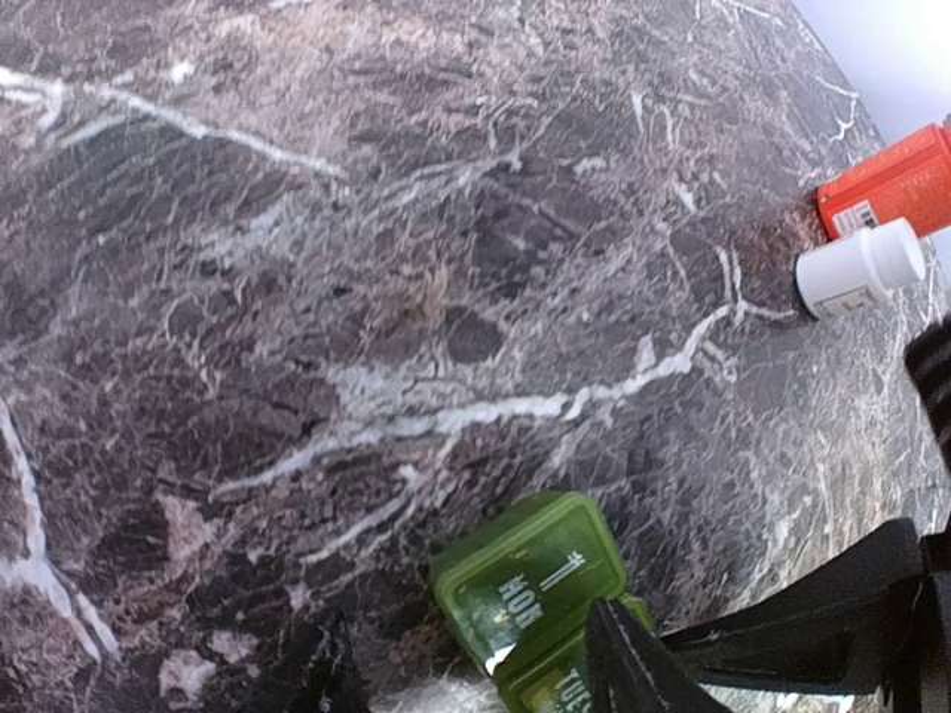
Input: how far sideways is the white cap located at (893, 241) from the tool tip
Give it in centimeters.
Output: 17.3 cm right.
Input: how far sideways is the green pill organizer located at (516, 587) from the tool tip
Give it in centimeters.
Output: 0.8 cm right.
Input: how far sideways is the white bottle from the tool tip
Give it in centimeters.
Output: 16.4 cm right.
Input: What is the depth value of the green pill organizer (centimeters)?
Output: 9.6 cm.
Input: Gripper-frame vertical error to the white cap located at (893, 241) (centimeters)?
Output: 6.9 cm up.
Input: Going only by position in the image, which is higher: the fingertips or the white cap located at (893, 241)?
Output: The white cap located at (893, 241).
